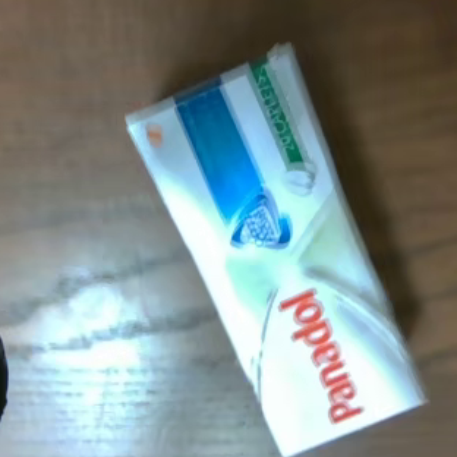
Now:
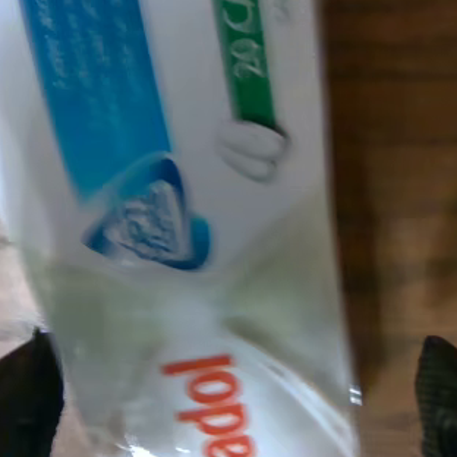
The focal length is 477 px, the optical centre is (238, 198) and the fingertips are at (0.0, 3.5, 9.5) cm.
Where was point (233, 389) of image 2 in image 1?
[319, 310]
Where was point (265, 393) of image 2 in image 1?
[336, 310]
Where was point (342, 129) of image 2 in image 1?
[354, 172]
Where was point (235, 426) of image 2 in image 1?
[325, 336]
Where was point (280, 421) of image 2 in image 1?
[349, 328]
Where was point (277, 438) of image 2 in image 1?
[350, 340]
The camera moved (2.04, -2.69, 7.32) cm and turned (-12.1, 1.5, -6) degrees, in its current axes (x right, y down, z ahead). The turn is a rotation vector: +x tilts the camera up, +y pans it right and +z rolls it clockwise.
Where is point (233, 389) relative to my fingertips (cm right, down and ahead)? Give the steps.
Same point in image 1: (319, 310)
Lens distortion: small
Without the rotation = (319, 310) rotated by (12.1, -1.5, 6) degrees = (298, 214)
Shift in y = 214 - 389 = -175 px
Pixels from centre = 214 - 198 = 16 px
Depth = (focal length · move down - pixels from centre · move ahead) / shift = (477 · (-2.69) - 16 · 7.32) / (-175) = (-1283.13 - 117.12) / (-175) = -1400.25 / (-175) = 8.0 cm
Right of the camera = (x - centre x) · depth / focal length = (233 - 238) · 8.0 / 477 = -0.1 cm
Down from the camera = (y - centre y) · depth / focal length = (389 - 198) · 8.0 / 477 = 3.2 cm
Offset = (right, down, depth) - fingertips = (-0.1, 3.2, 8.0) - (0.0, 3.5, 9.5) = (-0.1, -0.3, -1.5) cm
If I closed now, would that point be between the fingertips? yes
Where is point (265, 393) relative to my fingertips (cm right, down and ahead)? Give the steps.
Same point in image 1: (336, 310)
Lens distortion: small
Without the rotation = (336, 310) rotated by (12.1, -1.5, 6) degrees = (314, 216)
Shift in y = 216 - 393 = -177 px
Pixels from centre = 216 - 198 = 18 px
Depth = (focal length · move down - pixels from centre · move ahead) / shift = (477 · (-2.69) - 18 · 7.32) / (-177) = (-1283.13 - 131.76) / (-177) = -1414.89 / (-177) = 8.0 cm
Right of the camera = (x - centre x) · depth / focal length = (265 - 238) · 8.0 / 477 = 0.5 cm
Down from the camera = (y - centre y) · depth / focal length = (393 - 198) · 8.0 / 477 = 3.3 cm
Offset = (right, down, depth) - fingertips = (0.5, 3.3, 8.0) - (0.0, 3.5, 9.5) = (0.5, -0.2, -1.5) cm
If I closed now, would that point be between the fingertips? yes
